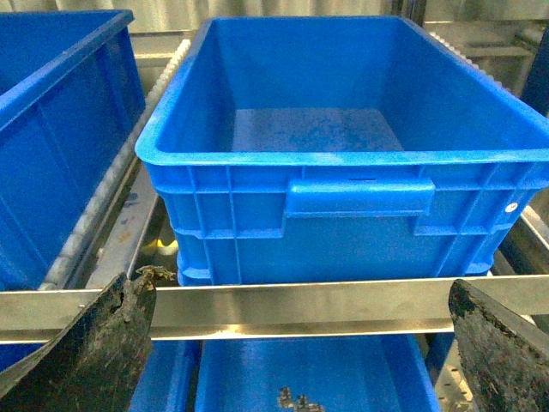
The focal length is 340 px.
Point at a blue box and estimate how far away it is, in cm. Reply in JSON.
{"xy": [363, 372], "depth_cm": 74.8}
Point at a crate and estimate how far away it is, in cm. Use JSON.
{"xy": [73, 102], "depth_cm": 41.1}
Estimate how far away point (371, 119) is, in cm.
63.9
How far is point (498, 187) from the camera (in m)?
0.26
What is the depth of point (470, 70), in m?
0.38
